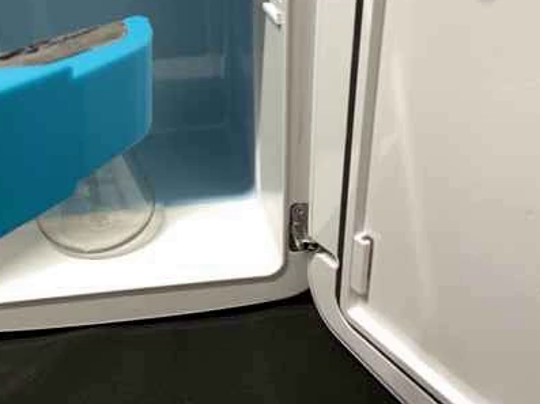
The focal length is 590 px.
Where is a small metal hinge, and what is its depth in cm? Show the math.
Location: (299, 241)
Edges: (301, 202), (304, 250)
Apparent size = sqrt((304 - 301)^2 + (250 - 202)^2) = 48 px
Real size ≈ 2.8 cm
Depth = focal length * real size / apparent size = 590 * 2.8 / 48 = 34.4 cm
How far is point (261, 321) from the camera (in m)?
0.38
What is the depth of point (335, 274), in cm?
33.9
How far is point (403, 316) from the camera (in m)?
0.30
